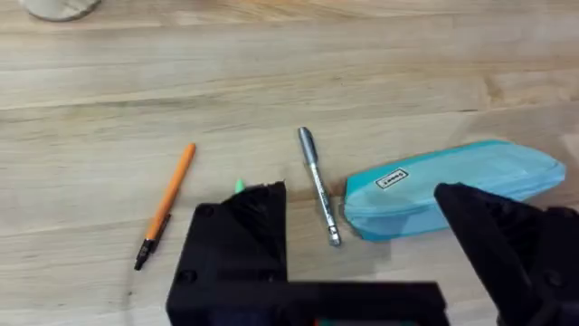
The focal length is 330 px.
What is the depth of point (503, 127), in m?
0.42
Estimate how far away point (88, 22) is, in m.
0.39
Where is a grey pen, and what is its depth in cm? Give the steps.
Pixel: (306, 139)
Opposite edges: (302, 126), (335, 245)
Size in the image = √((335 − 302)² + (245 − 126)²) = 123 px
Real size ≈ 14.0 cm
Depth = focal length × real size ÷ size in the image = 330 × 14.0 ÷ 123 = 37.6 cm
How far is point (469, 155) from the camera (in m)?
0.35
